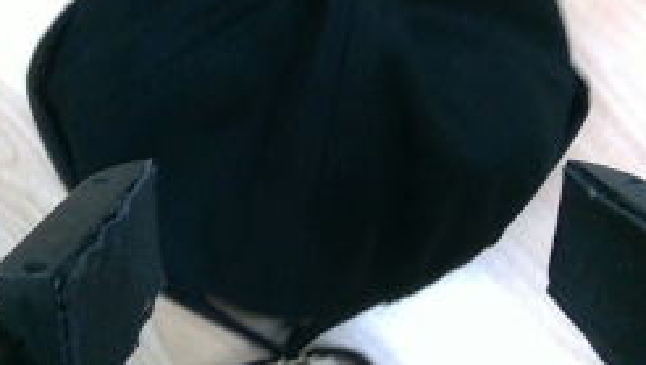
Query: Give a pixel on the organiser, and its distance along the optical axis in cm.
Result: Organiser not visible
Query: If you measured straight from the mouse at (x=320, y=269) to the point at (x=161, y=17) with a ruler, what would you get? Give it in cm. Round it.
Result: Mouse not found
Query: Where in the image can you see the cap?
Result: (x=332, y=80)
